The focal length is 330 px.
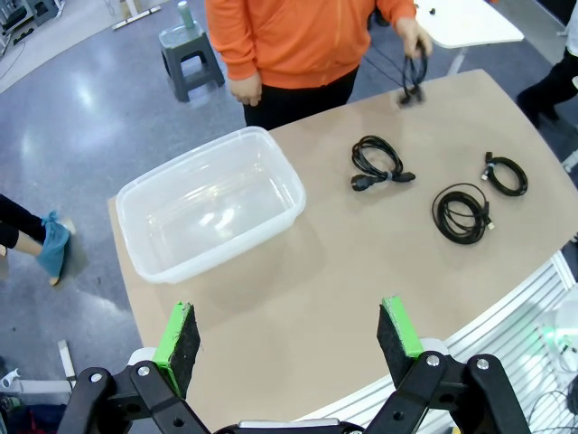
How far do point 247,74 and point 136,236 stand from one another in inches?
18.49

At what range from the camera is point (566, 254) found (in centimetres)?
151.3

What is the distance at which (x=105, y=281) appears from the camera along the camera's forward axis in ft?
5.021

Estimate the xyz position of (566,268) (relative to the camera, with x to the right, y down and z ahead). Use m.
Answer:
(0.869, 0.140, 0.750)

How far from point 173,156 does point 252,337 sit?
151.7cm

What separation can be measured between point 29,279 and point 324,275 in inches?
74.01

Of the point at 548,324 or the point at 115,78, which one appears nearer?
the point at 548,324

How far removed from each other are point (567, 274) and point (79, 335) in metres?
2.122

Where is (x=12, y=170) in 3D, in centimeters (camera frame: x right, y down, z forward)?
(-214.6, -41.1, 187.3)

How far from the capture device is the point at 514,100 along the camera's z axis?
200.2cm

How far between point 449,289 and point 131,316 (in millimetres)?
1435

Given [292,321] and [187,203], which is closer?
[292,321]

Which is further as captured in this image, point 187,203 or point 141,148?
point 141,148

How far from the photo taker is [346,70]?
2.840 ft

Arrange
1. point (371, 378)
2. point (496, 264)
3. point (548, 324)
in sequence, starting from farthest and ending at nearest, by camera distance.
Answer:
point (548, 324)
point (496, 264)
point (371, 378)

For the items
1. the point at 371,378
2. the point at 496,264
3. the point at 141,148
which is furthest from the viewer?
the point at 141,148

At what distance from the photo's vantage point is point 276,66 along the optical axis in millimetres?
752

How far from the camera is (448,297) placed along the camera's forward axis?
60.7 centimetres

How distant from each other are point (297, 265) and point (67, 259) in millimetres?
1600

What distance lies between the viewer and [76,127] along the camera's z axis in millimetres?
1988

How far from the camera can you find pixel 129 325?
1.441 metres

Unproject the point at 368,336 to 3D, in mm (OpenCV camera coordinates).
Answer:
(151, 215, 584)

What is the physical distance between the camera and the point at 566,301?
2.281ft
